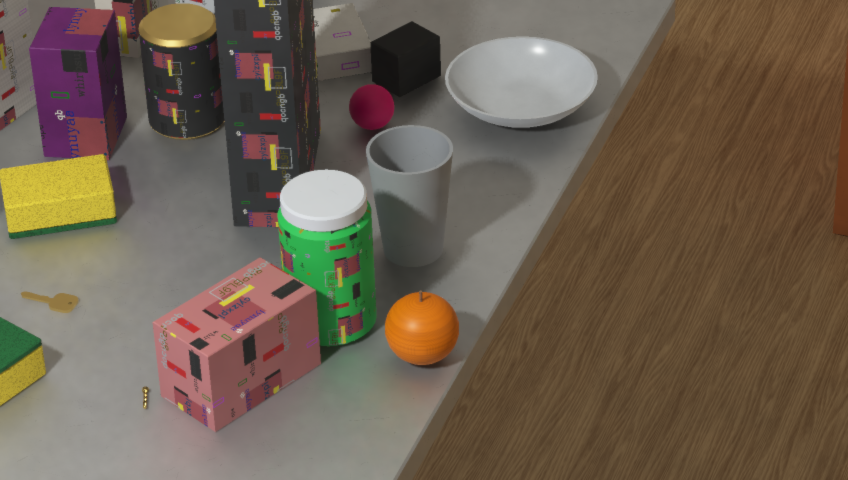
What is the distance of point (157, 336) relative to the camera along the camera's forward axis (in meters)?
2.13

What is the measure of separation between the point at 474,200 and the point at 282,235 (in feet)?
0.89

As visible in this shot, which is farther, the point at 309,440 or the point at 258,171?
the point at 258,171

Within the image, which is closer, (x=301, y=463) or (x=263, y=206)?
(x=301, y=463)

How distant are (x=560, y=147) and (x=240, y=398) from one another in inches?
18.43

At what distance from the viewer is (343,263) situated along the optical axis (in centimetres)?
216.2

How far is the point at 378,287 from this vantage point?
7.485 feet

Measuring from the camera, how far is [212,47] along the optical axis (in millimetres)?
2431

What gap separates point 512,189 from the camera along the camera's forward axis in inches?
94.27

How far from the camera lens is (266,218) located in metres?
2.35

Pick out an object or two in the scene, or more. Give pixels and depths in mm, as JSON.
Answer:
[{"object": "can", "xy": [181, 71], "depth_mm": 2425}, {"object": "ball", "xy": [371, 107], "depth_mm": 2451}]

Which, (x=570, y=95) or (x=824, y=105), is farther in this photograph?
(x=824, y=105)

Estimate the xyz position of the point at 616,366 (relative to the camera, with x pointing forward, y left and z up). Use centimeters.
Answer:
(317.6, -23.3, -15.3)

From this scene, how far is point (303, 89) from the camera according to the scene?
233.9 centimetres

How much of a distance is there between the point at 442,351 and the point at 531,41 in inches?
18.80

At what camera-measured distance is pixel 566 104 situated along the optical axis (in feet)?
8.18

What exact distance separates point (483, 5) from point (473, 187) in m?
0.32

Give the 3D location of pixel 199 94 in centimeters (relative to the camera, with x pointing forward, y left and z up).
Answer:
(244.5, 20.9, 13.5)
